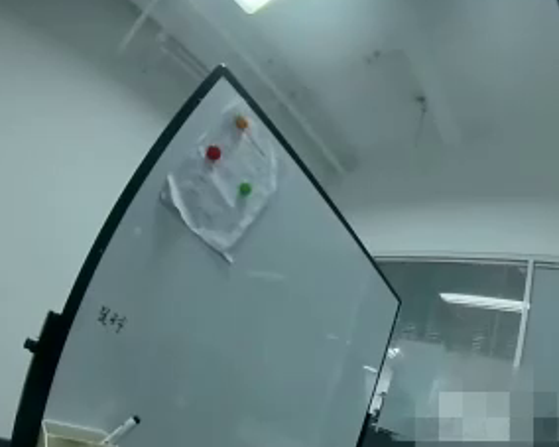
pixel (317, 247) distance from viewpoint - 0.89 metres
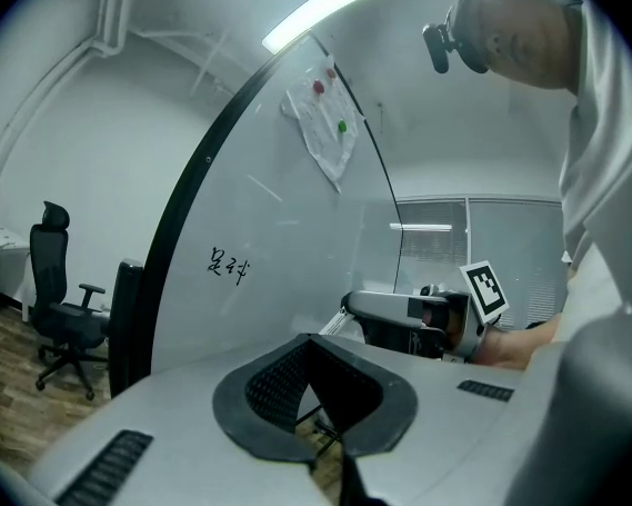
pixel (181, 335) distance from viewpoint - 0.13 metres
